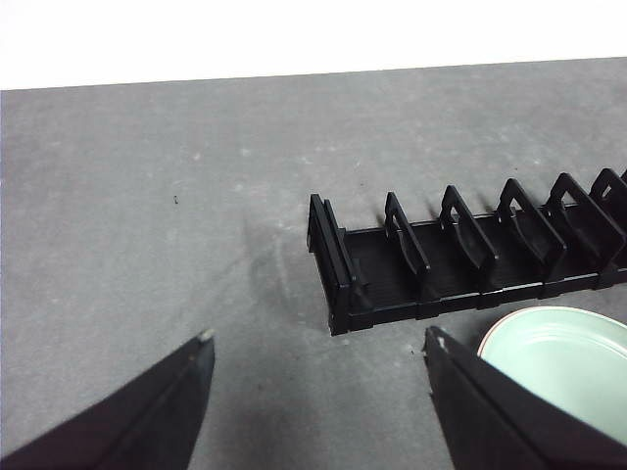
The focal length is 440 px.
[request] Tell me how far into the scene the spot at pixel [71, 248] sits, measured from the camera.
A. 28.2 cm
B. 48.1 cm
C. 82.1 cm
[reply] B
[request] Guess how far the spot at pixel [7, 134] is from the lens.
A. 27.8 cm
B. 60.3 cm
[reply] B
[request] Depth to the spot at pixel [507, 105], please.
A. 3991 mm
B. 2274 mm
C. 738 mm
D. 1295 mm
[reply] C
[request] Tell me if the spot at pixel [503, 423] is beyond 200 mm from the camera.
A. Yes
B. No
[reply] B
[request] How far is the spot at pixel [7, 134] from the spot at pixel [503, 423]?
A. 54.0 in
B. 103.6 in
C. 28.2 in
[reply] C
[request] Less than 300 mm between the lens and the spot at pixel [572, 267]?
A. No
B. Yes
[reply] A
